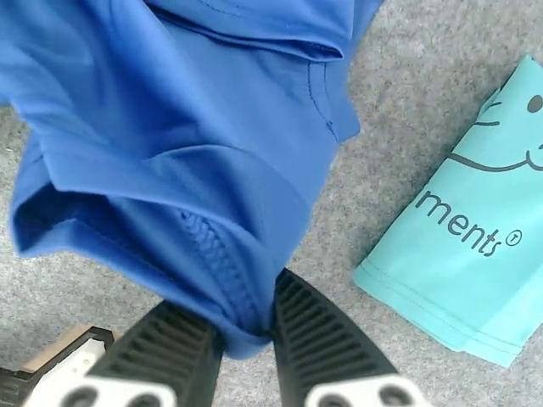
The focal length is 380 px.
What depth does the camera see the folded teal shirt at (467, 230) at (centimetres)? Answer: 23.8 cm, roughly.
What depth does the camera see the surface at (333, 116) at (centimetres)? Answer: 20.9 cm, roughly.
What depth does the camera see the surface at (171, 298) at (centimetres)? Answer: 10.3 cm, roughly.
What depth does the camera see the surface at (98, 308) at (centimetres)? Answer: 25.7 cm, roughly.
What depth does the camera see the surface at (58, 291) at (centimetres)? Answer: 25.2 cm, roughly.
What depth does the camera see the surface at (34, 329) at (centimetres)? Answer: 25.8 cm, roughly.
